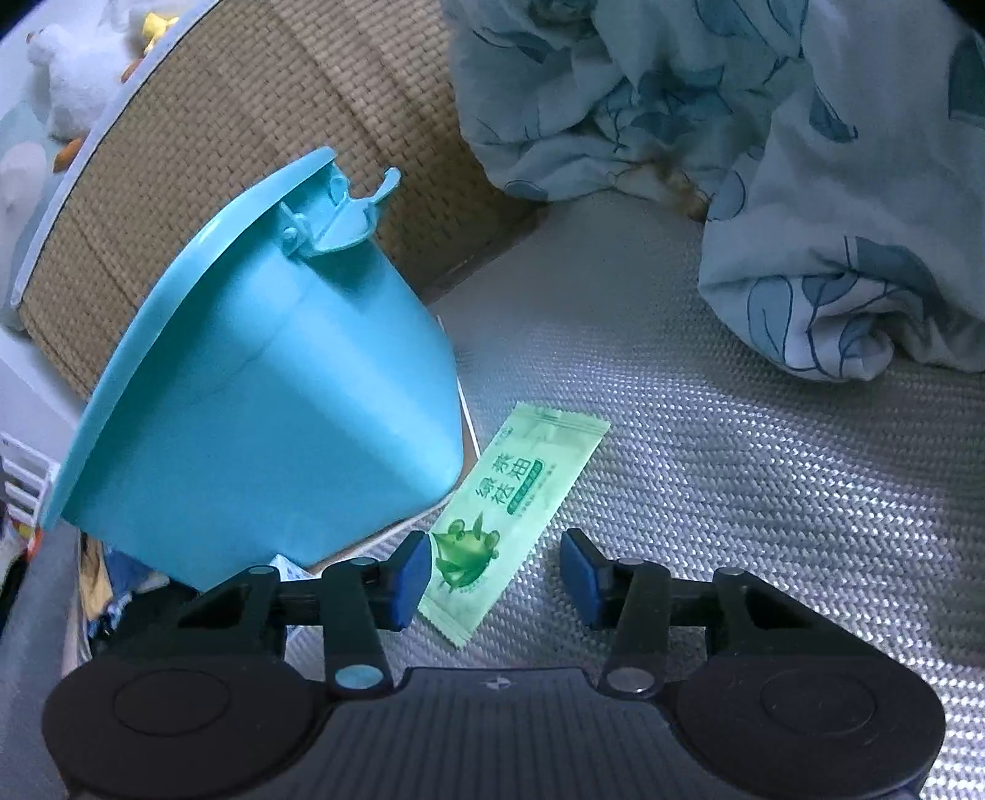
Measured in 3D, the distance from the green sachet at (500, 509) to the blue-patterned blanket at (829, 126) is 19.4 centimetres.
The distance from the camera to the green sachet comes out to 18.4 centimetres.
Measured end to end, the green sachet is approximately 10.4 centimetres.
